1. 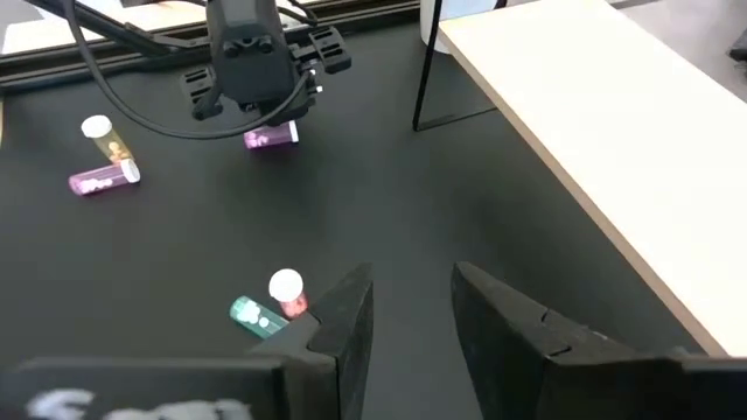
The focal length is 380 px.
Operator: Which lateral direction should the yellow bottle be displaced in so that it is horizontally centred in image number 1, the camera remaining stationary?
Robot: right
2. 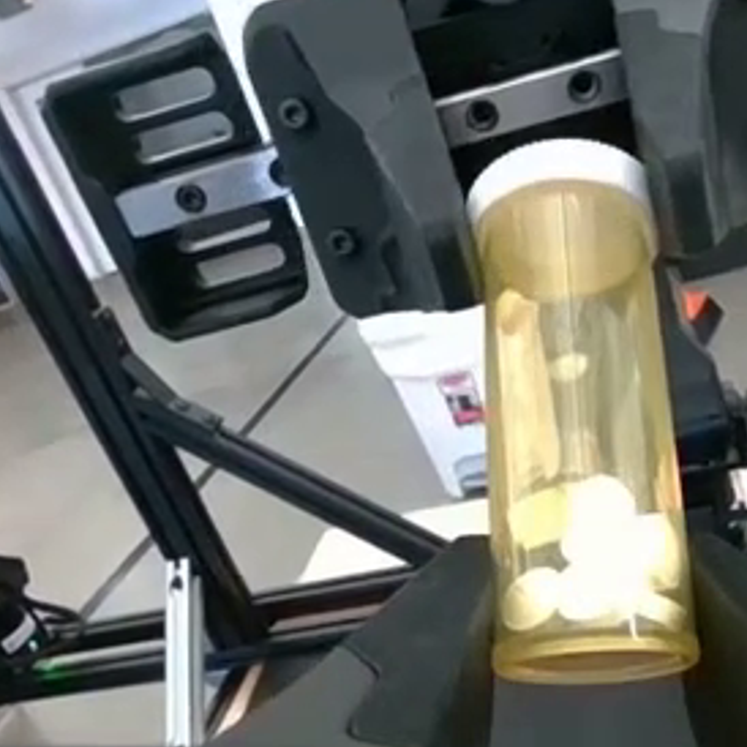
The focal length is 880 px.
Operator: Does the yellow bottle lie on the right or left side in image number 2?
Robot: right
